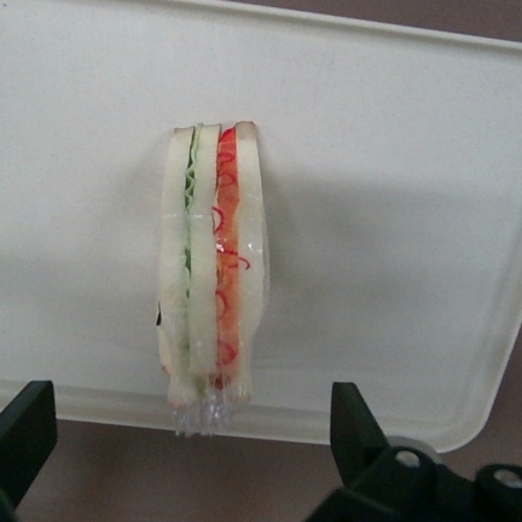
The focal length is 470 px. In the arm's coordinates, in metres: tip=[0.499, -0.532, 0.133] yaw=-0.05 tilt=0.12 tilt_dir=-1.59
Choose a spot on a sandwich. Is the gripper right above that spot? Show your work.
Sandwich: pixel (210, 268)
Going straight down, the gripper lands at: (202, 332)
Offset right in the image: about 0.004 m
Offset up in the image: about 0.026 m
Image right, in the arm's axes = (cos(yaw), sin(yaw)) = (cos(-0.05), sin(-0.05)) = (0.999, -0.050)
Image up, in the arm's axes = (-sin(yaw), cos(yaw)) = (0.050, 0.999)
Move = offset right * image right + offset up * image up = 0.004 * (0.999, -0.050) + 0.026 * (0.050, 0.999) = (0.005, 0.026) m
Target = tip + move = (0.499, -0.532) + (0.005, 0.026) = (0.504, -0.506) m
Length of the move = sqrt(0.005^2 + 0.026^2) = 0.026 m
Lined up (within 0.02 m)? 0.026 >= 0.02, so no
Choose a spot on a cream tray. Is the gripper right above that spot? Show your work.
Cream tray: pixel (23, 123)
Going straight down, the gripper lands at: (202, 332)
Offset right in the image: about -0.104 m
Offset up in the image: about 0.085 m
Image right, in the arm's axes = (cos(yaw), sin(yaw)) = (cos(-0.05), sin(-0.05)) = (0.999, -0.050)
Image up, in the arm's axes = (-sin(yaw), cos(yaw)) = (0.050, 0.999)
Move = offset right * image right + offset up * image up = -0.104 * (0.999, -0.050) + 0.085 * (0.050, 0.999) = (-0.100, 0.090) m
Target = tip + move = (0.499, -0.532) + (-0.100, 0.090) = (0.399, -0.442) m
Length of the move = sqrt((-0.100)^2 + 0.090^2) = 0.135 m
Lined up (within 0.02 m)? 0.135 >= 0.02, so no
